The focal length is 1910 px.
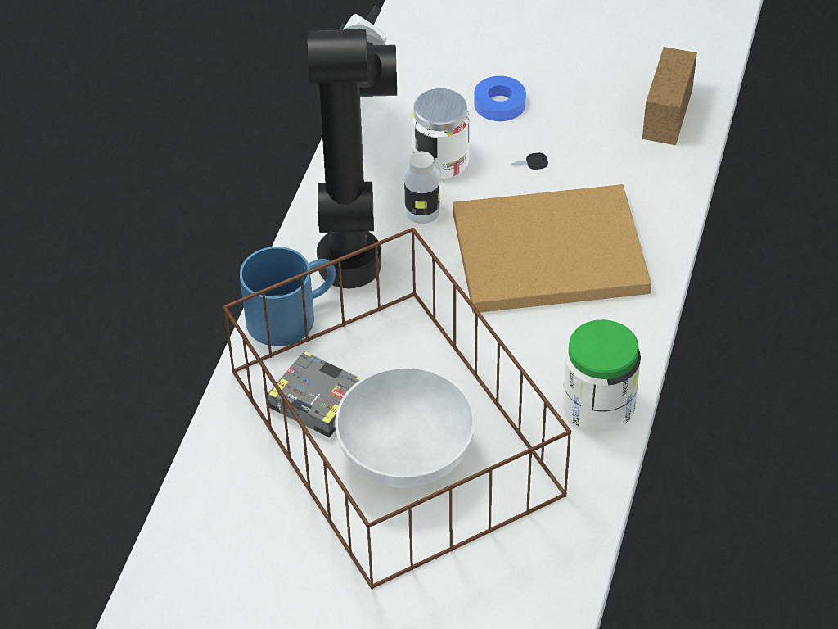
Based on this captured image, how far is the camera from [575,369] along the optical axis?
2156 mm

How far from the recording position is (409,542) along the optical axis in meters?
2.056

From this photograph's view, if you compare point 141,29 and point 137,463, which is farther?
point 141,29

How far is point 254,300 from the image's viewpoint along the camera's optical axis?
225.7cm

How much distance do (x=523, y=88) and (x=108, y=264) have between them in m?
0.962

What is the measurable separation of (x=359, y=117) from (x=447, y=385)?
0.329 metres

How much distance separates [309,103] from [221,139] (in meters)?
0.181

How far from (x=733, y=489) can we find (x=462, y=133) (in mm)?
801

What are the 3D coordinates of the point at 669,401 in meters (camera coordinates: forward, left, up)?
(3.021, -0.396, -0.138)

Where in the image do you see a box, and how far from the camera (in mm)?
(550, 248), 2381 mm

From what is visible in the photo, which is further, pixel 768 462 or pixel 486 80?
pixel 768 462

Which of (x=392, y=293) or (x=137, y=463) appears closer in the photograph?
(x=392, y=293)

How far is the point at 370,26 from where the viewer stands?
240.3 centimetres

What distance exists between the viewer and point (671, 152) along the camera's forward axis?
251.9 cm

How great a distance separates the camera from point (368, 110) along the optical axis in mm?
2581

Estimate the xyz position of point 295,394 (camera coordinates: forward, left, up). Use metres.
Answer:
(2.223, 0.144, -0.093)

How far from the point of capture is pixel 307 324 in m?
2.309

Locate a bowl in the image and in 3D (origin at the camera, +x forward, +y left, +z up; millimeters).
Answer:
(405, 426), at (2219, 16, -130)

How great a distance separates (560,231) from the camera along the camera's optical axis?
2.400 metres
